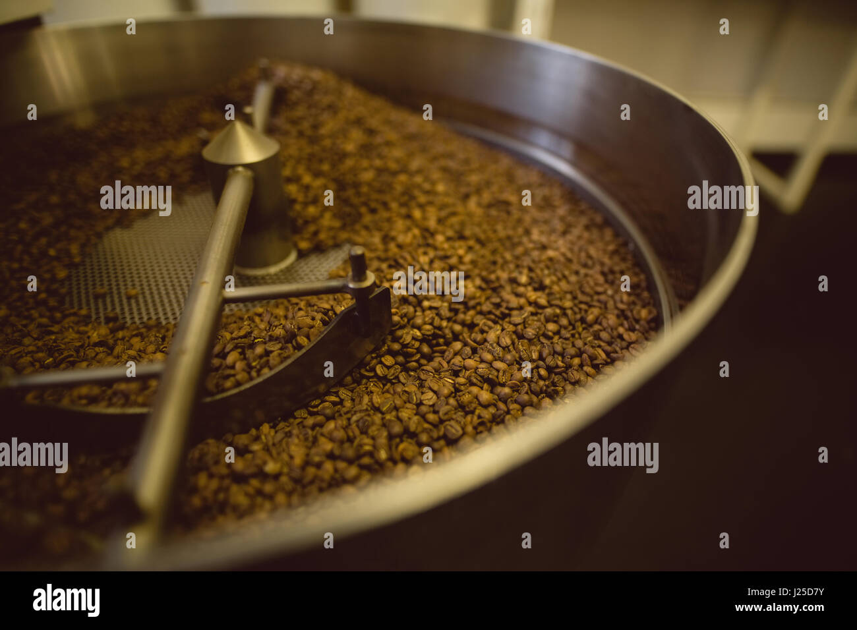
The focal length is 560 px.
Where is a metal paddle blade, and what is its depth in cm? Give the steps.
Pixel: (219, 406)
Opposite edges: (7, 430), (384, 338)
Apparent size = √((384 − 7)² + (430 − 338)²) = 388 px
Actual size ≈ 29.3 cm
Distance = focal length × actual size ÷ apparent size = 560 × 29.3 ÷ 388 = 42.3 cm
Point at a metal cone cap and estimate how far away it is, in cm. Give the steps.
Pixel: (239, 145)
Opposite edges: (202, 149), (279, 142)
Apparent size = √((279 − 202)² + (149 − 142)²) = 77 px
Actual size ≈ 6.8 cm
Distance = focal length × actual size ÷ apparent size = 560 × 6.8 ÷ 77 = 49.5 cm
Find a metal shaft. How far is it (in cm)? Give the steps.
Pixel: (189, 356)
Opposite edges: (151, 534), (243, 169)
Apparent size = √((243 − 151)² + (534 − 169)²) = 376 px
Actual size ≈ 21.9 cm
Distance = focal length × actual size ÷ apparent size = 560 × 21.9 ÷ 376 = 32.6 cm
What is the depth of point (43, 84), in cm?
66.6
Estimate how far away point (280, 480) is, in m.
0.39
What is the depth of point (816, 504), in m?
0.66
